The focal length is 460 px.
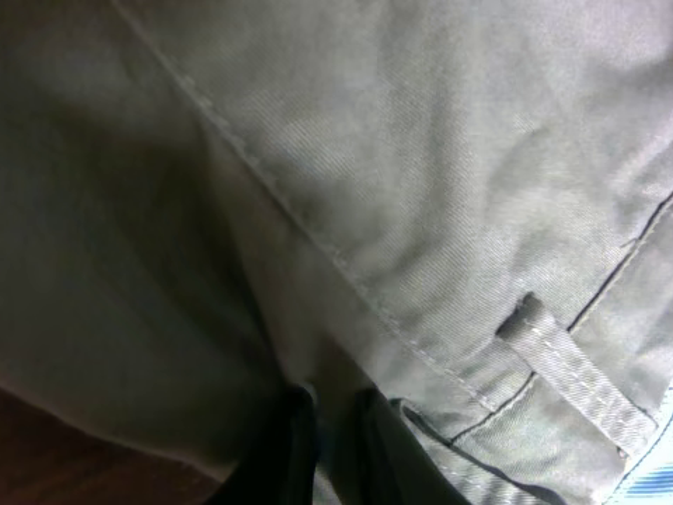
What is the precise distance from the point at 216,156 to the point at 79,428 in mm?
55

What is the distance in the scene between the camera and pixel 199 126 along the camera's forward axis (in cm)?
8.3

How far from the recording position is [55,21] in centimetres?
7.2

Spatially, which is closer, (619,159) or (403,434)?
(403,434)

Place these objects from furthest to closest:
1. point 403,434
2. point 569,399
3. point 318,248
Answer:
point 569,399
point 318,248
point 403,434

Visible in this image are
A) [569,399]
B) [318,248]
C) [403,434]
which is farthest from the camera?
[569,399]

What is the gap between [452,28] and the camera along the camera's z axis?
9.2 cm

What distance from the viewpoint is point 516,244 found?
0.107m

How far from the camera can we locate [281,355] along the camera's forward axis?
0.306 ft

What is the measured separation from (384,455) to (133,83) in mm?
73

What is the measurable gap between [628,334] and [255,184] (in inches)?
4.27

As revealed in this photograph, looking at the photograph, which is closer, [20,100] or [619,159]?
[20,100]

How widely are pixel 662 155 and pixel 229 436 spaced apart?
12.5cm

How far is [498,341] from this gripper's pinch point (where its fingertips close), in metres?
0.044

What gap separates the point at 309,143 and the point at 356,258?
25 millimetres

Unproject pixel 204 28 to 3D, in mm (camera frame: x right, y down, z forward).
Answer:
(-23, -39, 78)

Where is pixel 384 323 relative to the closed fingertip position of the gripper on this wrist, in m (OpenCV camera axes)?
(0.012, -0.018, 0.005)

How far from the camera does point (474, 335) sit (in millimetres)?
107

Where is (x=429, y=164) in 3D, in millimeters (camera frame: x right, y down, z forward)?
(20, -18, 96)

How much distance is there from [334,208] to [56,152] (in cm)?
5.0

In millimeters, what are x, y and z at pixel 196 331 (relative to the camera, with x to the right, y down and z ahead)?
(-27, 15, 87)

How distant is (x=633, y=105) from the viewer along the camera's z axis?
11.1 centimetres

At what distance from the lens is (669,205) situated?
0.120 metres

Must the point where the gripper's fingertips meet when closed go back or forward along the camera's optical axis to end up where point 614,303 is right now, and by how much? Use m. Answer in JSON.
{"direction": "forward", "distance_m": 0.025}

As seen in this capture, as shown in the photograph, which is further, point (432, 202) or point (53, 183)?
point (432, 202)

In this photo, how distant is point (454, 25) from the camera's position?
9.2cm

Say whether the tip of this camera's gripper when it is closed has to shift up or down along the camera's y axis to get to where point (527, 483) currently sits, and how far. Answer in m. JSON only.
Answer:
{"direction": "down", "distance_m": 0.029}
